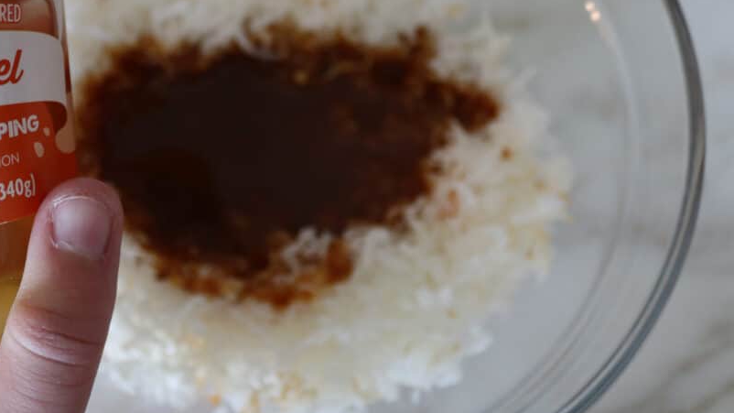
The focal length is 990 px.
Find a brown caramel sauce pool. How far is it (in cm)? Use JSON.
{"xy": [267, 151], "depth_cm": 31.4}
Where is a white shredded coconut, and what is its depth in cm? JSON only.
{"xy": [393, 271], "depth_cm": 30.8}
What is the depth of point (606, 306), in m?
0.299
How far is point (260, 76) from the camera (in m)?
0.321
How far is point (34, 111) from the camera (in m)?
0.203
